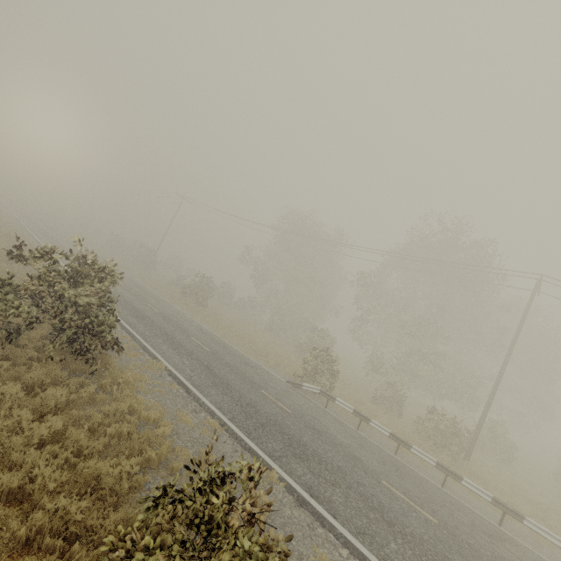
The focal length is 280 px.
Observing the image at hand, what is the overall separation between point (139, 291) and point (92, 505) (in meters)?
20.6

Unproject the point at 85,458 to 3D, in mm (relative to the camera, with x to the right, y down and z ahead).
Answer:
(-4180, 3804, 6012)

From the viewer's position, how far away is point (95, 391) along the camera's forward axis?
8117 millimetres

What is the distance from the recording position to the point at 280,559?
10.9ft

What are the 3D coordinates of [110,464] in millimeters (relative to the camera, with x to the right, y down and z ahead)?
(-3514, 3785, 5781)

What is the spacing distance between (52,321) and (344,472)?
32.8ft

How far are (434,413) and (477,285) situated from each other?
1155 centimetres

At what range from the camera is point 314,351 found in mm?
17719

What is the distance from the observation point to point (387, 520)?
771 cm

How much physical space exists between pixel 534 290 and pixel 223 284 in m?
32.4

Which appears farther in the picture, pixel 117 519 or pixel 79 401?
pixel 79 401

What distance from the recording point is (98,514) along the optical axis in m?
4.47

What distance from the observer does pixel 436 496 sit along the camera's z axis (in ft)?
34.1

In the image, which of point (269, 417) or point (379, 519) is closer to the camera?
point (379, 519)

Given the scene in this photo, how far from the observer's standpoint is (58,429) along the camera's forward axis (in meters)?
6.08

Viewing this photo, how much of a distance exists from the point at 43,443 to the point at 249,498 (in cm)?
515

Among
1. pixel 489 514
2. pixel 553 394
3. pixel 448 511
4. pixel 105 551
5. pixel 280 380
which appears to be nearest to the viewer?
pixel 105 551

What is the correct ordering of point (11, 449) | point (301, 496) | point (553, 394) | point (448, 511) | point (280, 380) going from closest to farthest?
point (11, 449)
point (301, 496)
point (448, 511)
point (280, 380)
point (553, 394)

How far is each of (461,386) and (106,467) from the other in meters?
25.0

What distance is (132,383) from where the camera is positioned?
30.4 feet

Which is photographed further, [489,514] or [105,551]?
[489,514]

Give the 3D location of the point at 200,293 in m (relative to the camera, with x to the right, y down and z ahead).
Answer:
(-8.16, 1.29, 28.55)
